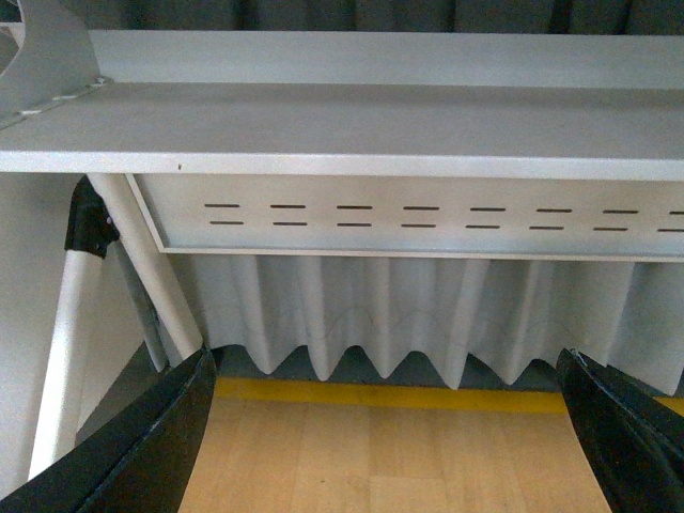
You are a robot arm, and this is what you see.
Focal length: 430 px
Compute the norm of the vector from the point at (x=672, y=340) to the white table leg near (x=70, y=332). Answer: Approximately 84.9 cm.
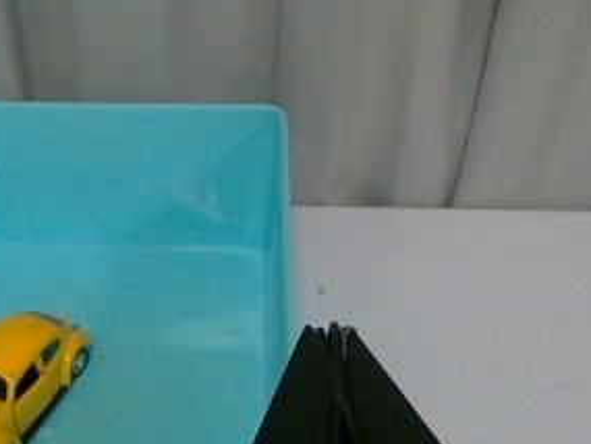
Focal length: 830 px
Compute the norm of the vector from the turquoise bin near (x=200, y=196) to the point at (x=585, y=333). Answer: Approximately 24.3 cm.
